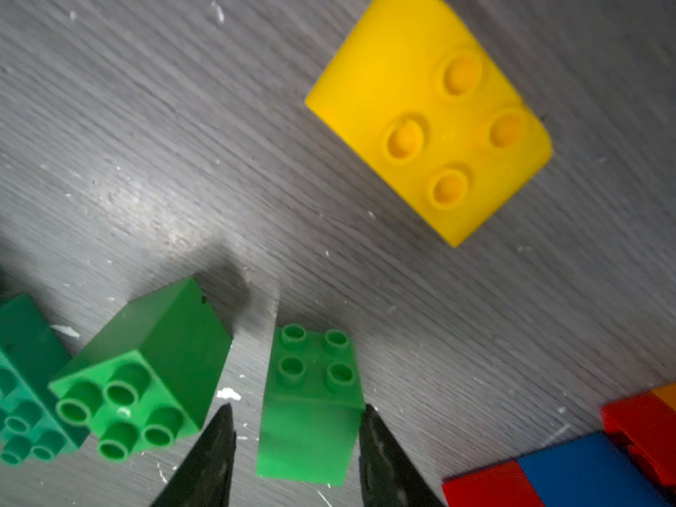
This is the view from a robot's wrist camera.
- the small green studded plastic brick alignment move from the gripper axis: right 0.00 m; up 0.01 m
